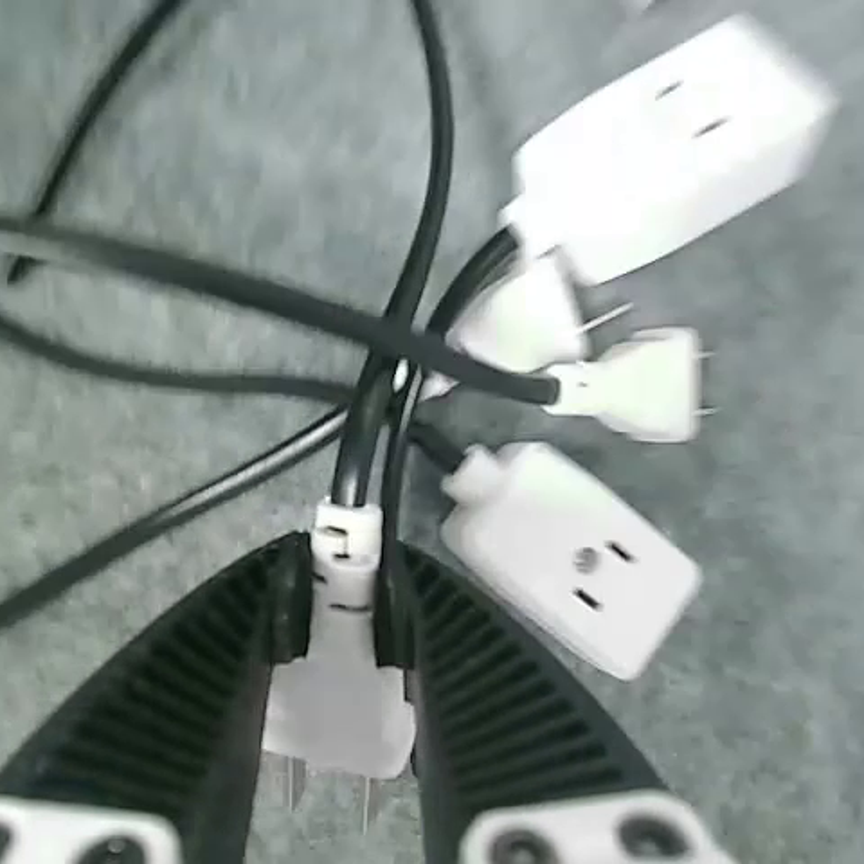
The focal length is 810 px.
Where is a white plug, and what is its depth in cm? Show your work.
Pixel: (539, 530)
Edge pixels: (459, 468), (668, 631)
Size in the image = √((668 − 459)² + (631 − 468)²) = 265 px
Real size ≈ 5.7 cm
Depth = focal length × real size ÷ size in the image = 810 × 5.7 ÷ 265 = 17.4 cm
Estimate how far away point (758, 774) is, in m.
0.21
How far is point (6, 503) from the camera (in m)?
0.17
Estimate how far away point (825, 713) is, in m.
0.21
